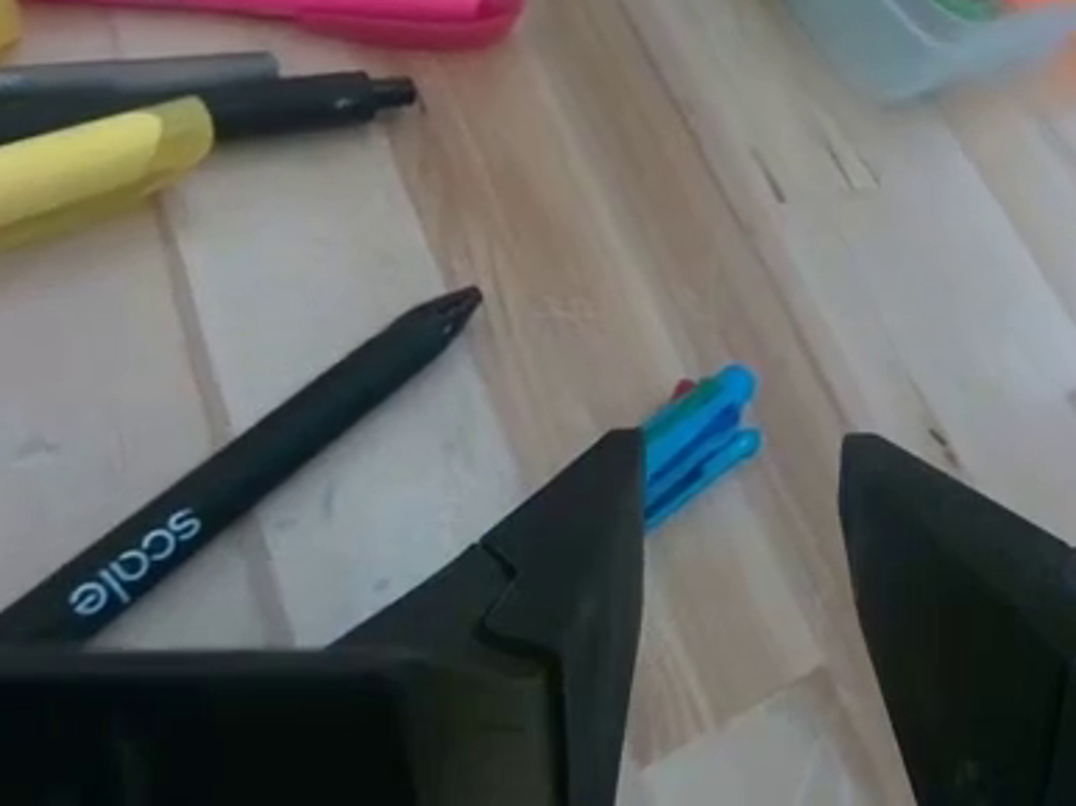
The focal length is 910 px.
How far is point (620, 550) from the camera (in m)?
0.081
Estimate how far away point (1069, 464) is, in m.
0.232
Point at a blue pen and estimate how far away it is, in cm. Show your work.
Position in the image: (701, 442)
Edges: (666, 404), (721, 478)
Span in pixels = √((721 - 666)² + (478 - 404)²) = 92 px
Actual span ≈ 1.8 cm
Depth = focal length · actual span / span in pixels = 910 · 1.8 / 92 = 17.8 cm
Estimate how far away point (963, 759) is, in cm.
7.4
